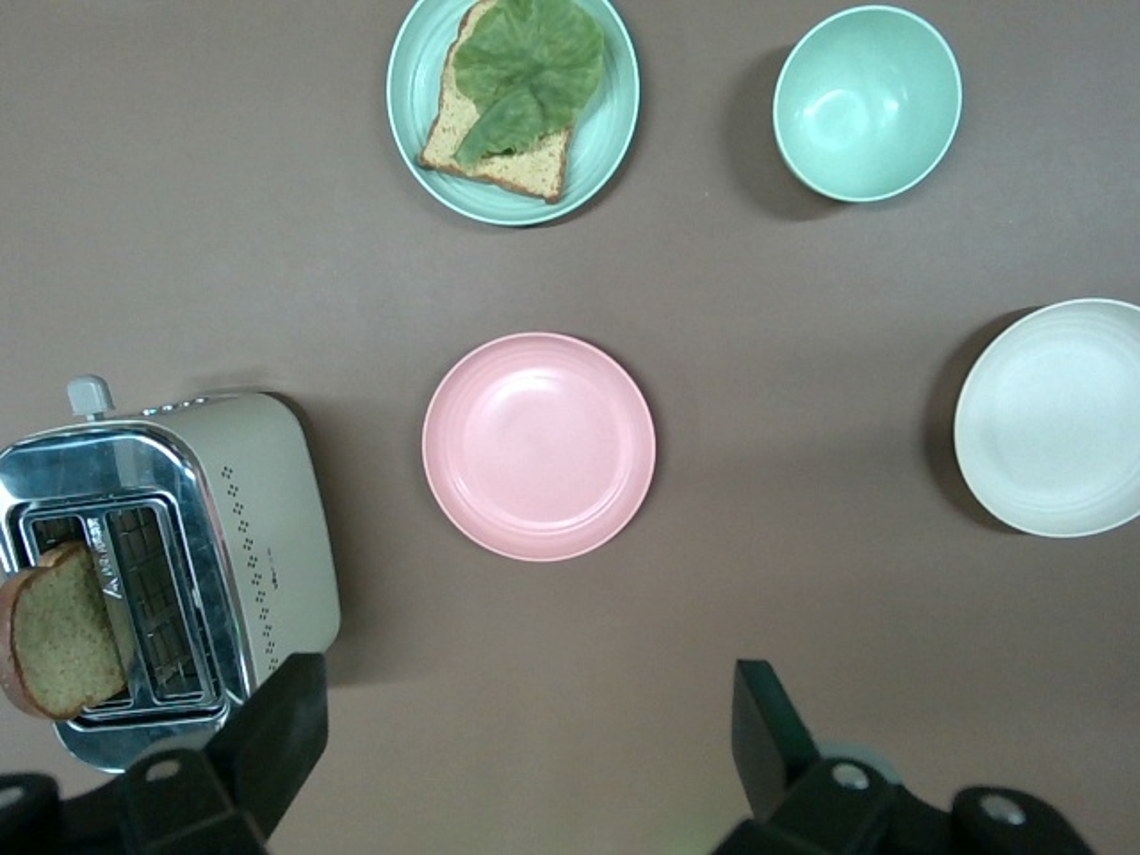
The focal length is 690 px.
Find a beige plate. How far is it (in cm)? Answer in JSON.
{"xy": [1055, 417], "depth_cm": 56.8}
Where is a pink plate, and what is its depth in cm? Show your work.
Position in the image: (538, 447)
Opposite edges: (423, 447), (656, 447)
Apparent span = 656 − 423 = 233 px
True span ≈ 20.0 cm
Depth = focal length × true span ÷ apparent span = 690 × 20.0 ÷ 233 = 59.2 cm
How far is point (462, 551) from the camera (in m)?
0.627
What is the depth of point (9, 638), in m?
0.400
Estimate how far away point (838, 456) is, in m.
0.596
